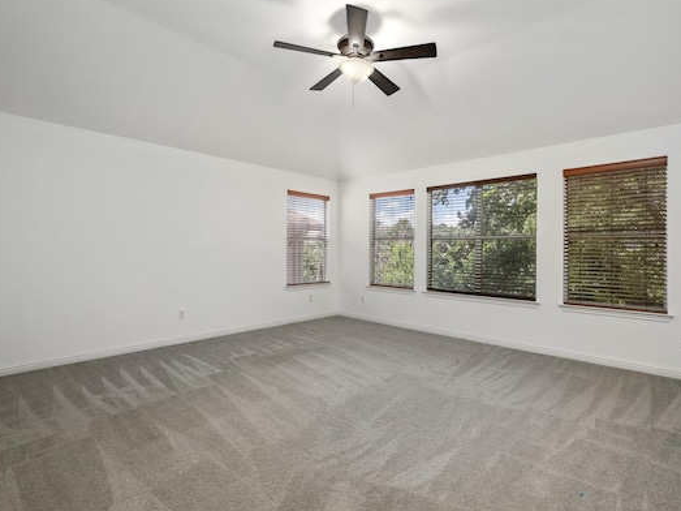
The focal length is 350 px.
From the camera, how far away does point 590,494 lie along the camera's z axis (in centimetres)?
175

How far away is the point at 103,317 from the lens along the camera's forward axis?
4.25 metres

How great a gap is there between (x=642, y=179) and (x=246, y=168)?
5.04 meters

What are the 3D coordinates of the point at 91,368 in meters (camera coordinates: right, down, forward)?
(-2.58, 1.17, 3.89)

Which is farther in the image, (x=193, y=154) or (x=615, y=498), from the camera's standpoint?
(x=193, y=154)

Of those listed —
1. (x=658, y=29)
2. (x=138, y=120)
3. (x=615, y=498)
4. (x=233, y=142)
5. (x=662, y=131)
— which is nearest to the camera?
(x=615, y=498)

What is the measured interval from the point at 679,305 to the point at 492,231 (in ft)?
6.77

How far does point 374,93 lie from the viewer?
4.08 m

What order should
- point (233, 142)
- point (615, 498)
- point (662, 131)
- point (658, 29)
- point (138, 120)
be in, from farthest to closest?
point (233, 142)
point (138, 120)
point (662, 131)
point (658, 29)
point (615, 498)

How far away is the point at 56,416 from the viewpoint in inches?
111

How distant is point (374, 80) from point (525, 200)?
262cm

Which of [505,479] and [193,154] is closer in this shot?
[505,479]

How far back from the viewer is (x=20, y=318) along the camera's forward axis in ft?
12.4

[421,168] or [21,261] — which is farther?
[421,168]

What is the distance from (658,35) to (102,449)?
499 centimetres

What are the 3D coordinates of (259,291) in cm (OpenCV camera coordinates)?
(-124, 56, 563)

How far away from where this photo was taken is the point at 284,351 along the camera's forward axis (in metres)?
4.40

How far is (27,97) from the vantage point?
3.56 metres

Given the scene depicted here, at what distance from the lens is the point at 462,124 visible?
417 cm

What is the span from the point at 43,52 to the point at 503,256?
5.22 meters

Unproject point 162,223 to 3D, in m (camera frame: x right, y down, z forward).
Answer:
(-2.26, -0.42, 4.66)

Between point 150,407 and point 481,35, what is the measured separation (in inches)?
164

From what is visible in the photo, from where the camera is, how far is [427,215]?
17.5ft
